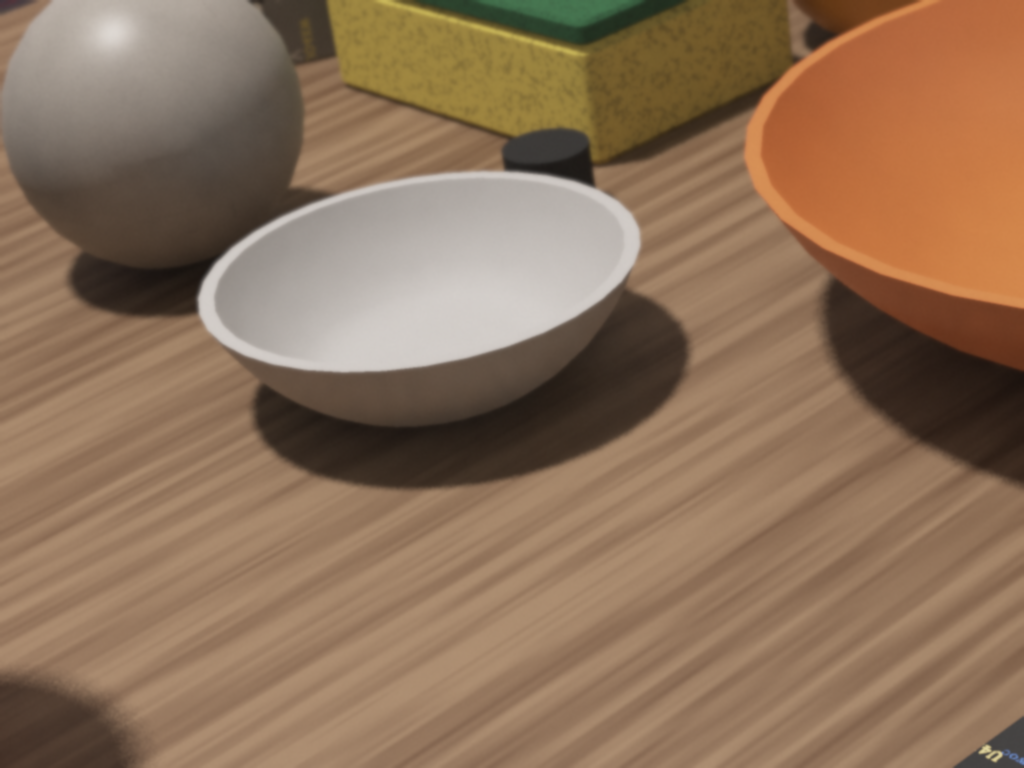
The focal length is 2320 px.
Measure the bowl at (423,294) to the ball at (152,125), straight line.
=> 2.6 inches
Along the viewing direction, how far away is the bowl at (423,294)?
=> 18.9 inches
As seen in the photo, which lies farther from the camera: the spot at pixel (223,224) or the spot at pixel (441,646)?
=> the spot at pixel (223,224)
